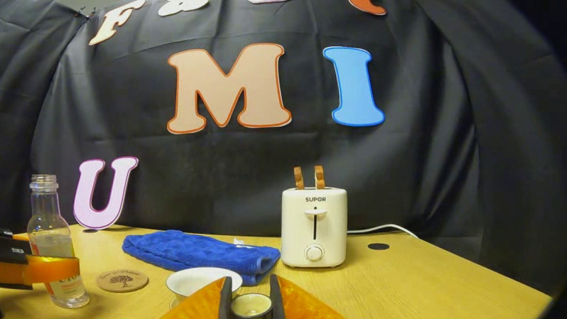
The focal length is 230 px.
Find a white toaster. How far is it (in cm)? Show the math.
Pixel: (314, 226)
Edge pixels: (281, 227), (347, 227)
Size in the image = 347 − 281 = 66 px
True size ≈ 12.7 cm
Distance = focal length × true size / size in the image = 230 × 12.7 / 66 = 44.3 cm
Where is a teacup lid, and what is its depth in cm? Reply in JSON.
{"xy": [251, 308], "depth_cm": 11.5}
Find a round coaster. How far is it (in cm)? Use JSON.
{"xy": [121, 280], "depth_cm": 31.4}
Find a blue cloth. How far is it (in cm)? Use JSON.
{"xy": [192, 251], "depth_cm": 45.1}
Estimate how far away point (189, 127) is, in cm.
69.1
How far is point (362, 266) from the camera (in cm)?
39.3
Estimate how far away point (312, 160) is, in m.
0.669
